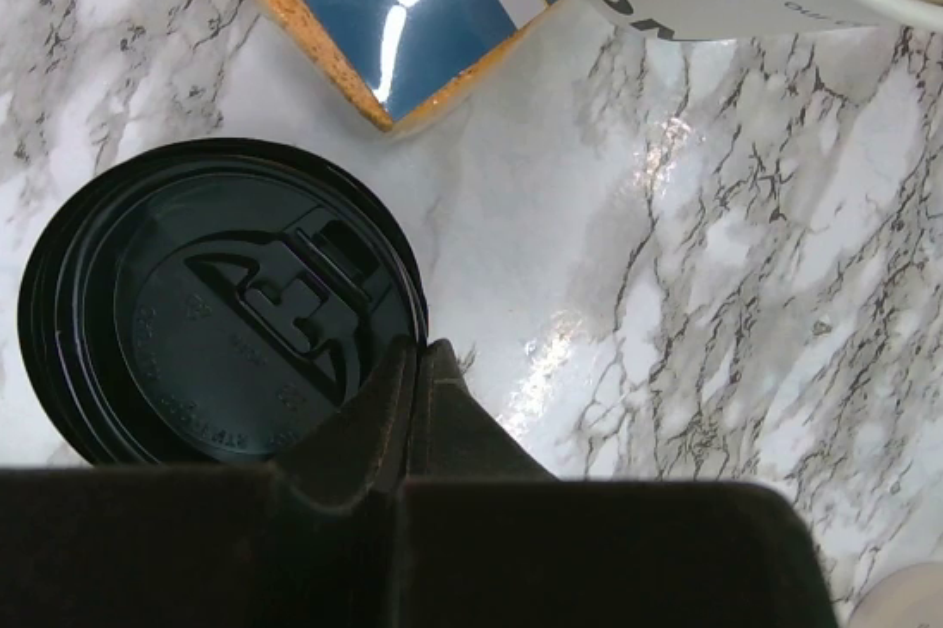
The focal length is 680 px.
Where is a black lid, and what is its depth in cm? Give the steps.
Location: (215, 295)
Edges: (52, 418), (362, 185)
Size in the image = √((362 - 52)² + (418 - 185)²) = 388 px
Physical size ≈ 9.0 cm
Distance = focal length · physical size / size in the image = 680 · 9.0 / 388 = 15.8 cm
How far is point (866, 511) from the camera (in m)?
0.240
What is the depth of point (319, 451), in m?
0.086
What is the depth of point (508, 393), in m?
0.214
